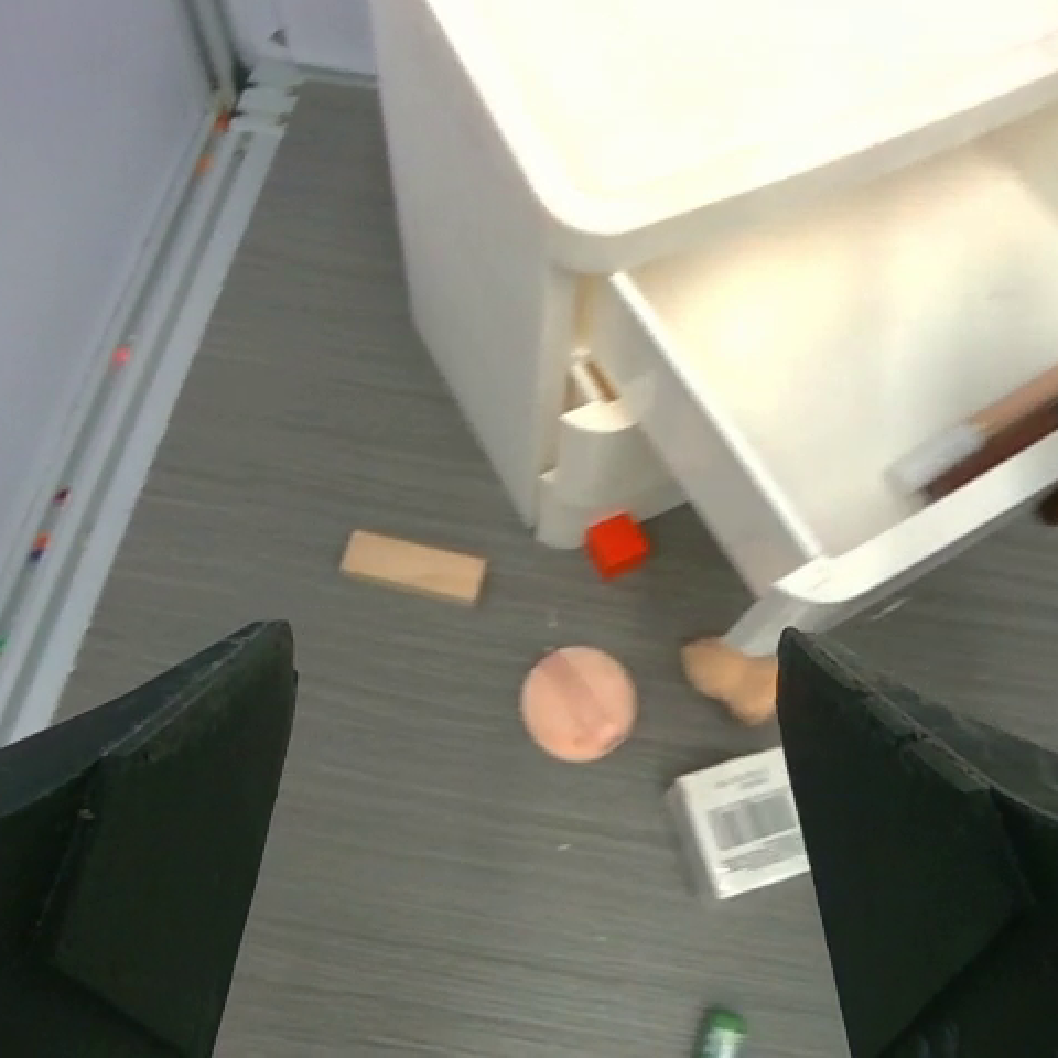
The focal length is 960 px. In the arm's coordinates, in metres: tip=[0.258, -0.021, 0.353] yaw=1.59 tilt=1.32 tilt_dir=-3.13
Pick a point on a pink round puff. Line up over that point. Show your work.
Pink round puff: at (576, 704)
Going straight down, the gripper lands at: (520, 881)
Offset right in the picture ≈ 0.028 m
Offset up in the picture ≈ 0.085 m
Picture right, in the arm's axes = (cos(yaw), sin(yaw)) = (cos(1.59), sin(1.59)) = (-0.019, 1.000)
Picture up, in the arm's axes = (-sin(yaw), cos(yaw)) = (-1.000, -0.019)
Move = offset right * picture right + offset up * picture up = 0.028 * (-0.019, 1.000) + 0.085 * (-1.000, -0.019) = (-0.086, 0.026) m
Goal = tip + move = (0.258, -0.021) + (-0.086, 0.026) = (0.172, 0.005) m
Length of the move = sqrt((-0.086)^2 + 0.026^2) = 0.090 m
Lined up already (within 0.02 m)? 0.090 >= 0.02, so no
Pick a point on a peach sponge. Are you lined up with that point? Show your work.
Peach sponge: at (732, 677)
Going straight down, the gripper lands at: (520, 881)
Offset right in the picture ≈ 0.105 m
Offset up in the picture ≈ 0.093 m
Picture right, in the arm's axes = (cos(yaw), sin(yaw)) = (cos(1.59), sin(1.59)) = (-0.019, 1.000)
Picture up, in the arm's axes = (-sin(yaw), cos(yaw)) = (-1.000, -0.019)
Move = offset right * picture right + offset up * picture up = 0.105 * (-0.019, 1.000) + 0.093 * (-1.000, -0.019) = (-0.095, 0.103) m
Goal = tip + move = (0.258, -0.021) + (-0.095, 0.103) = (0.163, 0.082) m
Length of the move = sqrt((-0.095)^2 + 0.103^2) = 0.140 m
Lined up (within 0.02 m)? 0.140 >= 0.02, so no
